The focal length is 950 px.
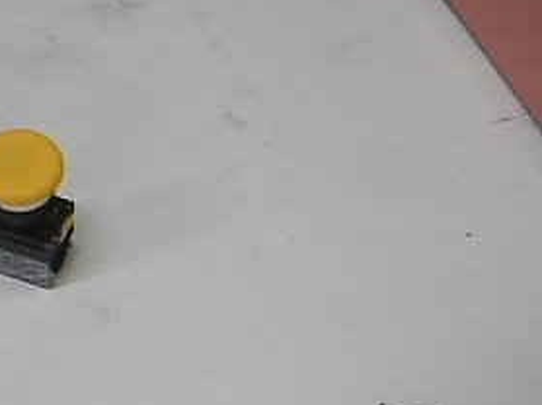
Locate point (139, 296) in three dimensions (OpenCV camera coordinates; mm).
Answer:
(-62, 44, 444)

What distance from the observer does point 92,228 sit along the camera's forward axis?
1.518ft

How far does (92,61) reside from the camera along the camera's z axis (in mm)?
522

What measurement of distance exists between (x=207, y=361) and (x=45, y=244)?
0.295 ft

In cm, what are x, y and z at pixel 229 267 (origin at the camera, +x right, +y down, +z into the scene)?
(-2.0, 3.1, 45.9)

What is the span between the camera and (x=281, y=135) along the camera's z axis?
510 mm

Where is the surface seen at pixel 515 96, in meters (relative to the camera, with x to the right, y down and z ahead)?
(0.131, -0.057, 0.541)

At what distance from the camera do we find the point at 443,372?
0.44 metres

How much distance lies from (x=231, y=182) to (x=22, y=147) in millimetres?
128

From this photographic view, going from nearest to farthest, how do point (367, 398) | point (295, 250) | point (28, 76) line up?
point (367, 398) → point (295, 250) → point (28, 76)

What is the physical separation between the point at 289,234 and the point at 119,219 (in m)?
0.08

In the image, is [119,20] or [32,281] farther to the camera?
[119,20]

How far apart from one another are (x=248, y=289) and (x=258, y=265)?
0.56 inches

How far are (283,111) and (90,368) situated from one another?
7.11 inches

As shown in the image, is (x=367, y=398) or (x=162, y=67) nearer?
(x=367, y=398)

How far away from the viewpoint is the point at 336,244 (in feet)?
1.55

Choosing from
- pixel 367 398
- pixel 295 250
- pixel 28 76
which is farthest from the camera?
pixel 28 76

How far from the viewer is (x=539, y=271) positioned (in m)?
0.48

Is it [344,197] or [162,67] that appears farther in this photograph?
[162,67]

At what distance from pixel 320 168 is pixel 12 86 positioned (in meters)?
0.17

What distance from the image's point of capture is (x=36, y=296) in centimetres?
43.7

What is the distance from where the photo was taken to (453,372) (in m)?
0.44

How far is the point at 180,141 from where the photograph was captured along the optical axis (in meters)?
0.50
